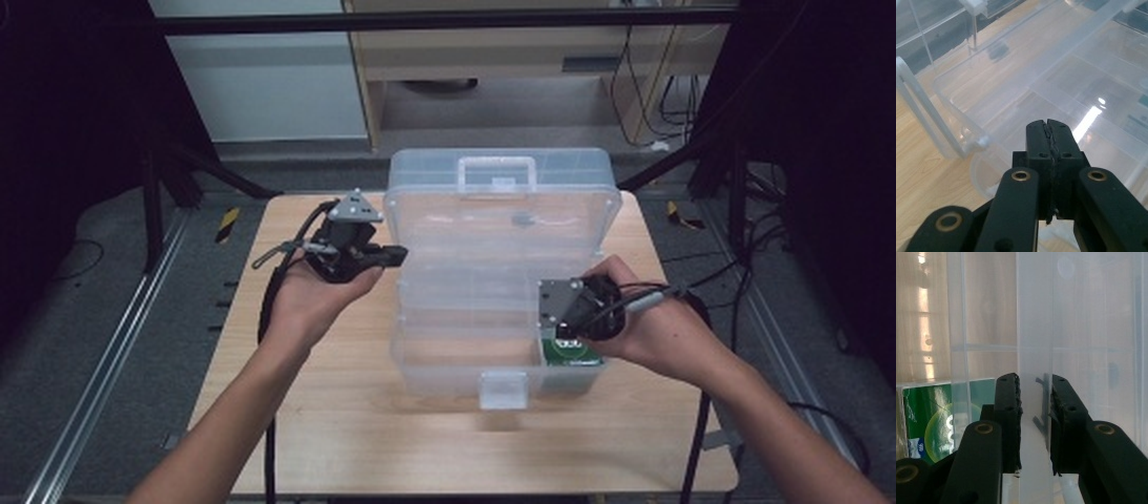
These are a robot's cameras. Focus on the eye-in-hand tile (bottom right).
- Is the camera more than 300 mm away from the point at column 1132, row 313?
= Nope.
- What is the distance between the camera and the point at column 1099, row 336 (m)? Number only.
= 0.206
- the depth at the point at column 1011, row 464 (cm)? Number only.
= 7.5
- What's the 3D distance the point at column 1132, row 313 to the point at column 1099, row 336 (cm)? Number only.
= 5.1
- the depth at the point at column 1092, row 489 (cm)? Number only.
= 6.5
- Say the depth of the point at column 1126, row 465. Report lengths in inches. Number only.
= 2.2
